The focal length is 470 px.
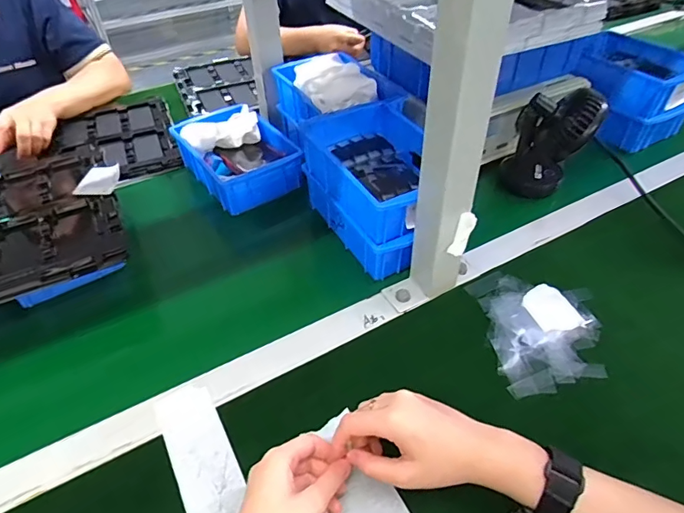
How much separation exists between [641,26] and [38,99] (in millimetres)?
2201

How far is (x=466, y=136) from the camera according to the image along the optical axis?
410 millimetres

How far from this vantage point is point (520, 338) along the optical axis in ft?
1.700

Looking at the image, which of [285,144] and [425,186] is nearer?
[425,186]

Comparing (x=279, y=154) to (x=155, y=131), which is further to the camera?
(x=155, y=131)

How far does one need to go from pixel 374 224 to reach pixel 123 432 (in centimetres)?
32.8

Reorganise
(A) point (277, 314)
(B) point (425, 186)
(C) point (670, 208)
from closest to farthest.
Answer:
(B) point (425, 186), (A) point (277, 314), (C) point (670, 208)

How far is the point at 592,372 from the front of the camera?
1.612 feet

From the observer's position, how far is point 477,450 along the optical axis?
35.9cm

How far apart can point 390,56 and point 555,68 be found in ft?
0.911

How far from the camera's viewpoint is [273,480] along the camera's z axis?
34.8 cm

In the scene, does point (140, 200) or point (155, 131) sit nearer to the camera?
point (140, 200)

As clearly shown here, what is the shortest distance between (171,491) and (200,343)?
0.428m

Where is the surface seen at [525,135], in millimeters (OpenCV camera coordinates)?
(270, -179, 693)

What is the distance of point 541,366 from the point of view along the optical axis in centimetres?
49.4

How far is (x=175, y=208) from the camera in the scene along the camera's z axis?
783mm

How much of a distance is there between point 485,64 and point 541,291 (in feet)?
1.073

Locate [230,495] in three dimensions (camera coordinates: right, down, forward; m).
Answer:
(-0.096, 0.205, 0.404)

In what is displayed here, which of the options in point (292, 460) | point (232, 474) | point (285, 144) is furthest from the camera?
point (285, 144)

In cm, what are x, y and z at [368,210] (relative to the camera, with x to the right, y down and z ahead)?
(3.0, -5.1, 51.8)

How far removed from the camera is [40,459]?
45.8cm

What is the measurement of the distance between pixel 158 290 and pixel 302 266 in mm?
246

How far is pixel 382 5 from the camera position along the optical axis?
67.3 centimetres
